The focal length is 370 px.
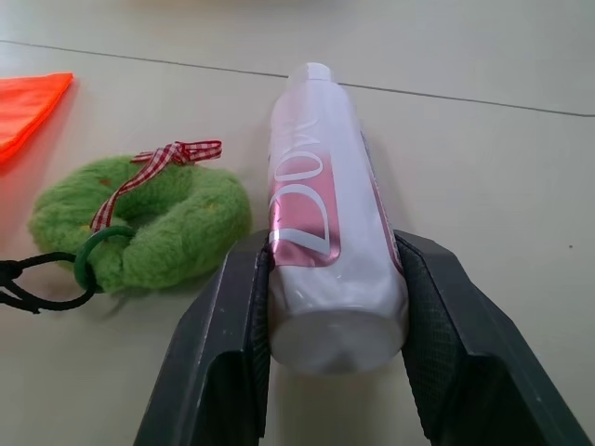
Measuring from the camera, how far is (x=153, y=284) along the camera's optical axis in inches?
4.40

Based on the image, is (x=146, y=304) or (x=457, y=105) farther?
(x=457, y=105)

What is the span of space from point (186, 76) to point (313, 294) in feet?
0.695

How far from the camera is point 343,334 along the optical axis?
0.239 feet

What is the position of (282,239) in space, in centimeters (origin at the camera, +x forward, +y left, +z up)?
(8.1, 0.3, -0.3)

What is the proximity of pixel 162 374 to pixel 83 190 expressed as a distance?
0.095 metres

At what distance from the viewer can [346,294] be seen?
0.070 metres

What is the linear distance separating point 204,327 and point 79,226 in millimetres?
81

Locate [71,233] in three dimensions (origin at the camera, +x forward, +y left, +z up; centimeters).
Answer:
(11.6, 7.1, -0.3)

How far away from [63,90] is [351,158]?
0.657ft

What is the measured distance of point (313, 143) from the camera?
11.3cm

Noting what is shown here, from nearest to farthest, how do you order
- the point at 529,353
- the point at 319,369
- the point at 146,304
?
the point at 529,353
the point at 319,369
the point at 146,304

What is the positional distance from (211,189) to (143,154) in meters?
0.040

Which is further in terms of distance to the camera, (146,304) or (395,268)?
(146,304)

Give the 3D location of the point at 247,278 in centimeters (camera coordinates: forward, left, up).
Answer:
(7.0, 0.9, -1.0)

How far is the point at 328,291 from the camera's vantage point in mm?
71

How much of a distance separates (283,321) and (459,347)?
3.1 cm

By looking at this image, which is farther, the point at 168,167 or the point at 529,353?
the point at 168,167

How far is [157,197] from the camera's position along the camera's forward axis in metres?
0.134

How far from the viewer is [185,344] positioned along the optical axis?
5.9 cm

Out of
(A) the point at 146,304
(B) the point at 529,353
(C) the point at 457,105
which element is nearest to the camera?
(B) the point at 529,353

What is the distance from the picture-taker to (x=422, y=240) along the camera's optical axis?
86 millimetres

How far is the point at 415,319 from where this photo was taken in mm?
74
